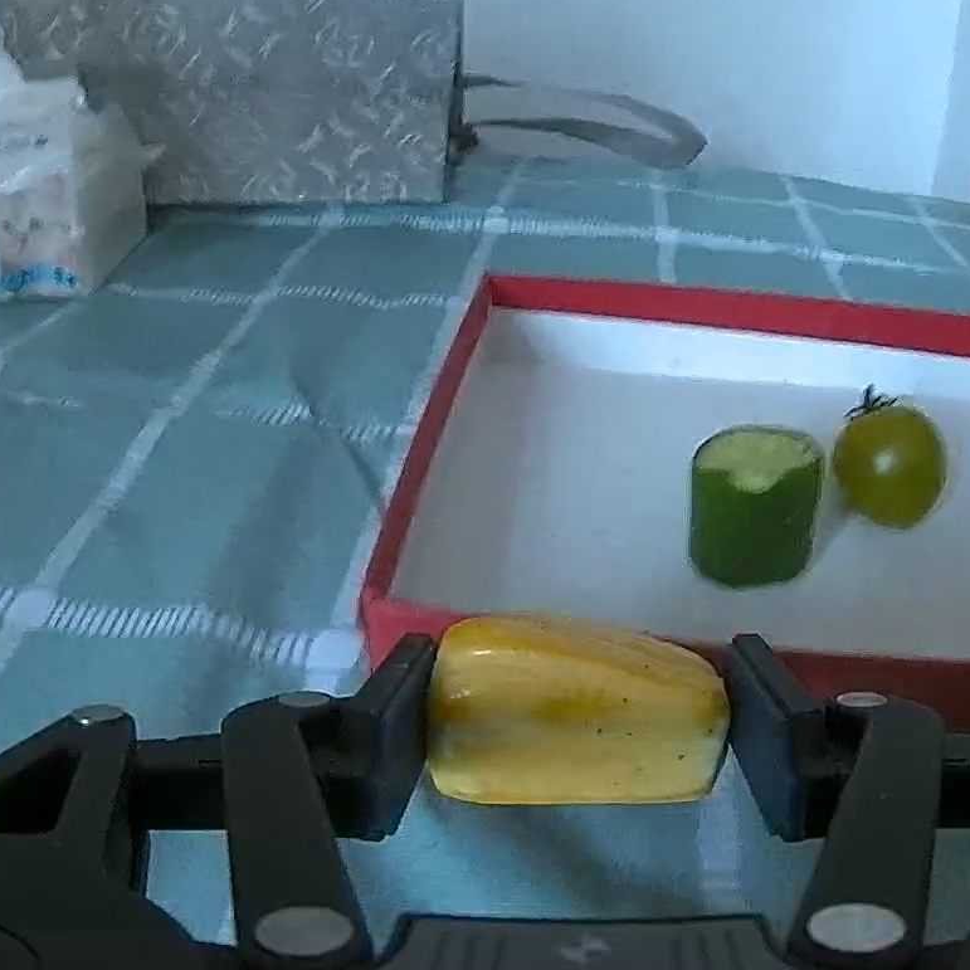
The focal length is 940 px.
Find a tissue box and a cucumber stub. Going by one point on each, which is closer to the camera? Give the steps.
Tissue box: pixel (35, 206), depth ≈ 36.0 cm
Cucumber stub: pixel (755, 479), depth ≈ 22.6 cm
Depths: 22.6 < 36.0
Answer: cucumber stub
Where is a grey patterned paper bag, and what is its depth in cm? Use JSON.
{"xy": [273, 87], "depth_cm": 47.7}
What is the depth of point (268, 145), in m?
0.479
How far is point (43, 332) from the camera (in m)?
0.353
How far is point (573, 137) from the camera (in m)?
0.618
